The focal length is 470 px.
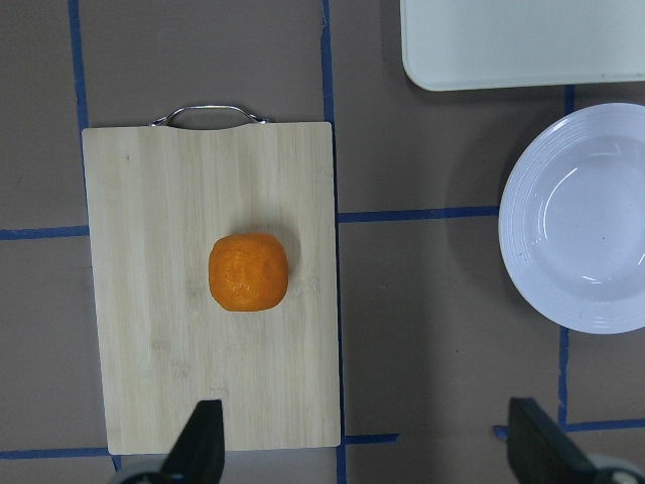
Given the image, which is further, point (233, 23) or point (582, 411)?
point (582, 411)

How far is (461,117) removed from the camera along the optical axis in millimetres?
464

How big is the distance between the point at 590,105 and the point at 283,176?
0.315 m

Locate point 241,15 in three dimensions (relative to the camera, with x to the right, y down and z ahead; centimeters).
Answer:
(-8.2, -21.7, 44.8)

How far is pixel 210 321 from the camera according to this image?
466 mm

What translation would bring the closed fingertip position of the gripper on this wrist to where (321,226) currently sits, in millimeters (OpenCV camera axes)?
(-17, -73, 300)

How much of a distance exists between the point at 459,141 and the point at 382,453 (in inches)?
13.31

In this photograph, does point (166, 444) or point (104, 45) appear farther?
point (166, 444)

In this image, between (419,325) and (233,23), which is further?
(419,325)

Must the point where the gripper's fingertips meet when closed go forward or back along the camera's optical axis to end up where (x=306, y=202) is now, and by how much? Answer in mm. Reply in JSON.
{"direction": "forward", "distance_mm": 296}

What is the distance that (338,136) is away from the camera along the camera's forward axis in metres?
0.463

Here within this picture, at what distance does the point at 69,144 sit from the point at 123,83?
0.081m

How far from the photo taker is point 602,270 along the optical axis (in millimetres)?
480

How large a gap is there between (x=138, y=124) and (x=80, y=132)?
2.26 inches

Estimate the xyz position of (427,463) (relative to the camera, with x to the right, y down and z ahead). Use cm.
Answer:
(10.9, 24.1, 50.5)

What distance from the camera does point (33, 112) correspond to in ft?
1.481

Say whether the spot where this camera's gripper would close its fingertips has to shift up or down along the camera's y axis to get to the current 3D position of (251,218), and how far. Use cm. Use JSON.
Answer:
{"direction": "up", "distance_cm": 8.1}

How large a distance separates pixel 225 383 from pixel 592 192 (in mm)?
420

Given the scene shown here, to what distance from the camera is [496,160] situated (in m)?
0.471

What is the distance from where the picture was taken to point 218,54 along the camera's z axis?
17.76 inches

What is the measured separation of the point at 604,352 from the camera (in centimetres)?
49.8

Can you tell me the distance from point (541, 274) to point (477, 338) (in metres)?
0.093

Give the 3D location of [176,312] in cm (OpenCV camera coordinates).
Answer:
(-14.9, 7.1, 46.3)

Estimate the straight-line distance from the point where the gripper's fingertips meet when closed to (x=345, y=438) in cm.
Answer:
37.0

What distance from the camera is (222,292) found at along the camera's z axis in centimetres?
41.6
